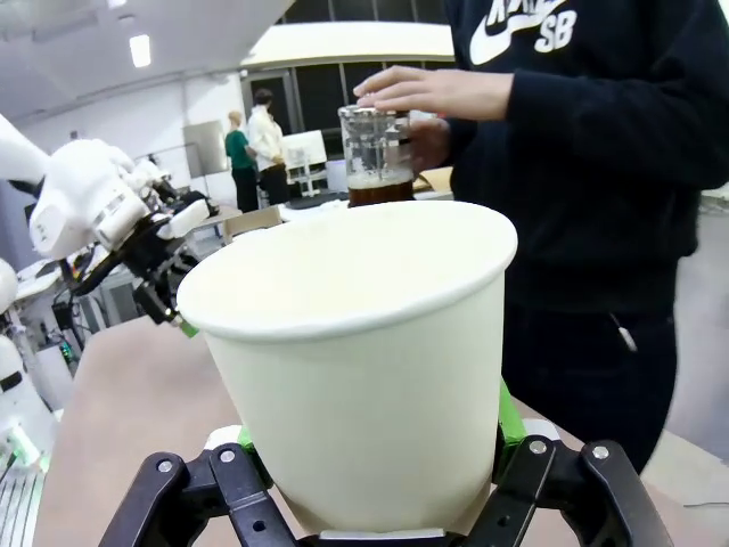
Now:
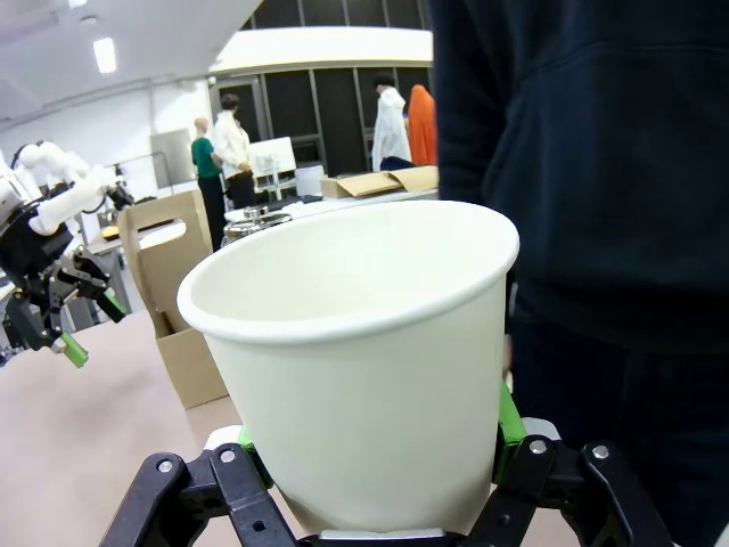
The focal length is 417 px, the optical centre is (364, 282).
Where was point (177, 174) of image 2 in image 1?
[210, 165]
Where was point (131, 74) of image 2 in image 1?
[165, 67]
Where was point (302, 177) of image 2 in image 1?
[333, 169]
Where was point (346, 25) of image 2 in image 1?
[375, 20]
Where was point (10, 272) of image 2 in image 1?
[131, 266]
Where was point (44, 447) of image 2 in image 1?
[150, 400]
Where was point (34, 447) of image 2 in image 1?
[140, 400]
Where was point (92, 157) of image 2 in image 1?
[127, 148]
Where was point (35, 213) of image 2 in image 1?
[161, 224]
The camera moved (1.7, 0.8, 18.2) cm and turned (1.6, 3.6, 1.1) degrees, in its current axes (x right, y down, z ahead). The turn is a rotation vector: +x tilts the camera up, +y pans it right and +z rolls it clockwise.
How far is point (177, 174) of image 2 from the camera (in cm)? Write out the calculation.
Same point in image 1: (210, 165)
Lens distortion: too large to triangulate
Estimated depth ≈ 560.3 cm
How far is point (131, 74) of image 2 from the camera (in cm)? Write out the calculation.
Same point in image 1: (165, 67)
Lens distortion: too large to triangulate
Estimated depth ≈ 444.3 cm
